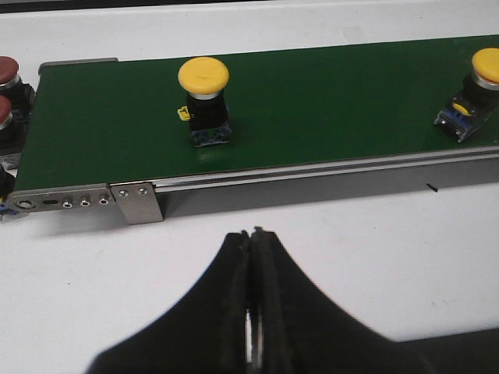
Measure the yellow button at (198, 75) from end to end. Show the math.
Actual span: about 3.8 cm
Edges: (178, 75), (228, 75)
Span in the image = 228 - 178 = 50 px
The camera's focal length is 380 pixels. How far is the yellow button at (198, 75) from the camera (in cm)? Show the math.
Distance = focal length * actual span / span in the image = 380 * 3.8 / 50 = 28.9 cm
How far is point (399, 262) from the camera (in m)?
0.354
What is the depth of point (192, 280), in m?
0.340
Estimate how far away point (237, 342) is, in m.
0.070
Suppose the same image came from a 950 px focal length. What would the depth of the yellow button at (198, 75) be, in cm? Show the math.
Distance = focal length * actual span / span in the image = 950 * 3.8 / 50 = 72.2 cm
